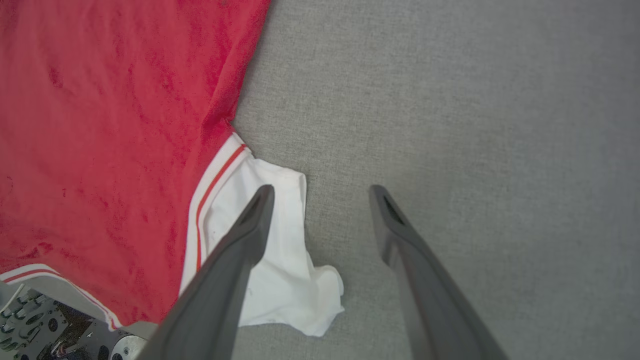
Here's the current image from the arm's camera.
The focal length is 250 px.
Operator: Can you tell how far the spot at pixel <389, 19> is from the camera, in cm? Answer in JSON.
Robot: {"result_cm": 18.0}
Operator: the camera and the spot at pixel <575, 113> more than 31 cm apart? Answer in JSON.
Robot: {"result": false}
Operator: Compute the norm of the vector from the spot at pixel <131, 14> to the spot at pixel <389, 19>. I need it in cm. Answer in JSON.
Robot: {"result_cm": 22.5}
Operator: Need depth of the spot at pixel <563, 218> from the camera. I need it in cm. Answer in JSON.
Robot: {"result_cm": 15.4}
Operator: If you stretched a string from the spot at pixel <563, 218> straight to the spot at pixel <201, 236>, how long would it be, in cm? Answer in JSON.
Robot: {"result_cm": 24.6}
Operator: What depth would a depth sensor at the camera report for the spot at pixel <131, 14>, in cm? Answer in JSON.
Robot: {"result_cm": 21.1}
